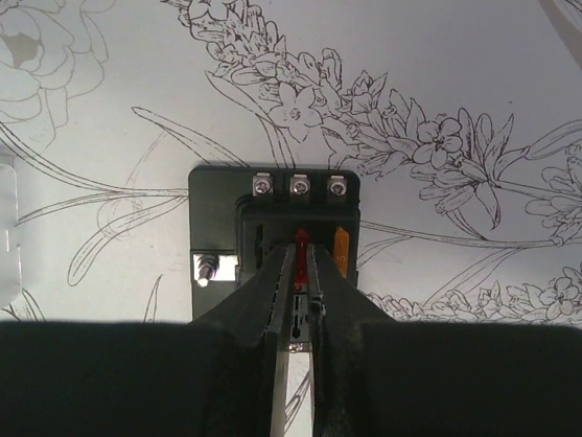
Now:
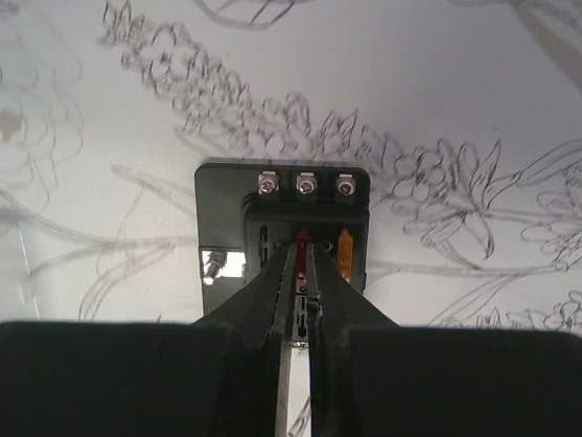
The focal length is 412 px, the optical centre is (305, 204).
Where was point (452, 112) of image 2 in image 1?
[474, 83]
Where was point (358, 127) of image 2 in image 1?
[387, 89]
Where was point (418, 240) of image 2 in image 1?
[432, 207]
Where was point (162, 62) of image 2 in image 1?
[201, 3]
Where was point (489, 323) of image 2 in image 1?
[490, 296]
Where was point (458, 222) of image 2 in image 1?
[470, 191]
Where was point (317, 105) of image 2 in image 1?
[350, 63]
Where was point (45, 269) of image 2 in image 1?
[37, 215]
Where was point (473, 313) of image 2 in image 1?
[477, 285]
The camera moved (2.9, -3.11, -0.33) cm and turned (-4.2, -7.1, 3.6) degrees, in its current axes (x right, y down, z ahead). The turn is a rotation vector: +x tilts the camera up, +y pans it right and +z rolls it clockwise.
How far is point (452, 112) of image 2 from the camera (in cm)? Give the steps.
Same point in image 1: (474, 83)
Lens distortion: small
With the camera's turn undone = (474, 83) rotated by (4.2, 7.1, -3.6) degrees = (533, 28)
Parallax in y = 28 − 112 = -84 px
Pixels from centre = 28 − 204 = -176 px
Depth = (focal length × move down − pixels from centre × move ahead) / parallax = (412 × (-3.11) − (-176) × (-0.33)) / (-84) = (-1281.32 − 58.08) / (-84) = -1339.4 / (-84) = 15.9 cm
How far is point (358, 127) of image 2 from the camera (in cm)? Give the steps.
Same point in image 1: (387, 89)
Lens distortion: small
With the camera's turn undone = (387, 89) rotated by (4.2, 7.1, -3.6) degrees = (436, 44)
Parallax in y = 44 − 127 = -83 px
Pixels from centre = 44 − 204 = -160 px
Depth = (focal length × move down − pixels from centre × move ahead) / parallax = (412 × (-3.11) − (-160) × (-0.33)) / (-83) = (-1281.32 − 52.8) / (-83) = -1334.12 / (-83) = 16.1 cm
